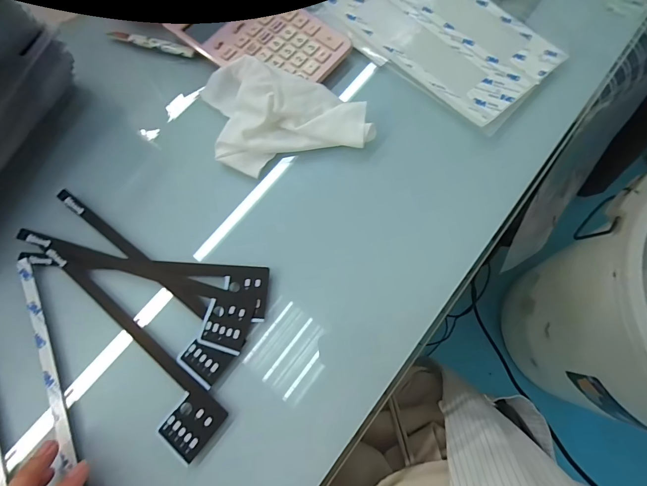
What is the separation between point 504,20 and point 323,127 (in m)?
0.230

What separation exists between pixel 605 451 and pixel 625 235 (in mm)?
373

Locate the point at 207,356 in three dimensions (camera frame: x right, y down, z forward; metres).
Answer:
(-0.091, 0.090, 0.265)

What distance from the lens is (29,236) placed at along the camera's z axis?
292mm

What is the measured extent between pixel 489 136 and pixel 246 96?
0.756 feet

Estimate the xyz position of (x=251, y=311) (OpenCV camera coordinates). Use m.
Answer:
(-0.058, 0.055, 0.273)

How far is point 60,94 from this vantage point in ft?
1.080

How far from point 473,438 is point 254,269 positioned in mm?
244

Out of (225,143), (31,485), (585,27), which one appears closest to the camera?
(31,485)

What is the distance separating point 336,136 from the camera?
0.312m

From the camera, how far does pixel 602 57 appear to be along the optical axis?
338 millimetres

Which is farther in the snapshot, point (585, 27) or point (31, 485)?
point (585, 27)

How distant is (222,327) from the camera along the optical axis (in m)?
0.270

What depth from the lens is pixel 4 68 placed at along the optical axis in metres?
0.279

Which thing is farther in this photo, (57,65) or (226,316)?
(57,65)

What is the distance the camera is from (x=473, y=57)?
0.339 meters

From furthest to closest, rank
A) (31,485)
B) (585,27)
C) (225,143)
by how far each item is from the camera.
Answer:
1. (585,27)
2. (225,143)
3. (31,485)

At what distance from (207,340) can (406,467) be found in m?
0.221

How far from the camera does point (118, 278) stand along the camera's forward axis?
29.7 centimetres

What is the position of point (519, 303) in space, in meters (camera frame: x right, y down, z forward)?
(0.505, 0.155, 0.866)

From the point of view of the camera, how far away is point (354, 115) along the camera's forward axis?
30.8 centimetres

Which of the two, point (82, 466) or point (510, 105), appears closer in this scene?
point (82, 466)

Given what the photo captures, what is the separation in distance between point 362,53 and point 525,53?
16.3cm
